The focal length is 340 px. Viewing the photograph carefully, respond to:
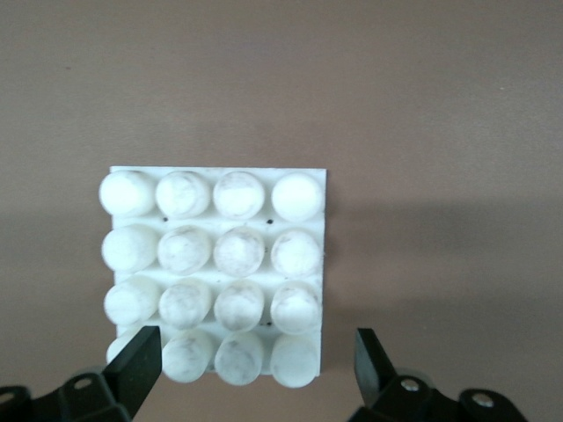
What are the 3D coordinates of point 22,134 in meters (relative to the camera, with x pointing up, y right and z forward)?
(0.048, -0.161, 0.208)

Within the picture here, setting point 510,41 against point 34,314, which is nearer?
point 510,41

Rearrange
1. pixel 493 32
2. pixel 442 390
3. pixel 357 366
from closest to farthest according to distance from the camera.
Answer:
pixel 357 366, pixel 493 32, pixel 442 390

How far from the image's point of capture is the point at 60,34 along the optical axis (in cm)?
20.1

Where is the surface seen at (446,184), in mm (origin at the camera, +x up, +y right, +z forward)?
(17, 95, 199)

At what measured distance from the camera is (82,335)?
0.722 feet

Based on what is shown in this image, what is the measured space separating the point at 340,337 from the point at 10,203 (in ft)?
0.736

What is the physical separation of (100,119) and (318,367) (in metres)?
0.197

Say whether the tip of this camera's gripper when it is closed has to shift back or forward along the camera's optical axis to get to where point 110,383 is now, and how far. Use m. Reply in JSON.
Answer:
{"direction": "back", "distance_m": 0.051}

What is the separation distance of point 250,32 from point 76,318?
21.0 centimetres

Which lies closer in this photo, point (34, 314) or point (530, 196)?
point (530, 196)

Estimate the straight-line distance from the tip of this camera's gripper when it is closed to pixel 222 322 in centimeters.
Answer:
3.8

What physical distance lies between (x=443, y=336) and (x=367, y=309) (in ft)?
0.164

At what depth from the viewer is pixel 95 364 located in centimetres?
22.2

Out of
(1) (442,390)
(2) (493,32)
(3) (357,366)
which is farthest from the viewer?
(1) (442,390)

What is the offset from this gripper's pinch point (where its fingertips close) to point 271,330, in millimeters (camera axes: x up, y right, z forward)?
(-14, 3, 48)

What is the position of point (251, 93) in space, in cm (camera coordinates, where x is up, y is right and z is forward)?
(7.0, -1.9, 19.9)

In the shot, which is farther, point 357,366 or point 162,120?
point 162,120

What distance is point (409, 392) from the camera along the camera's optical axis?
0.101 metres

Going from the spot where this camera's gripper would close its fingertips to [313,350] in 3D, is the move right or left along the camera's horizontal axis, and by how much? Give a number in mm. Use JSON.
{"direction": "right", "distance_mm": 28}

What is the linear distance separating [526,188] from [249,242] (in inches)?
6.43

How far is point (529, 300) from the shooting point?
7.98 inches

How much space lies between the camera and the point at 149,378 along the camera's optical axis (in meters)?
0.138

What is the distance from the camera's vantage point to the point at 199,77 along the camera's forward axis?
20.0cm

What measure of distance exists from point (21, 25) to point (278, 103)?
6.31 inches

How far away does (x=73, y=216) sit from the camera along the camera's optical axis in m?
0.213

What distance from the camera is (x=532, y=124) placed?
193 millimetres
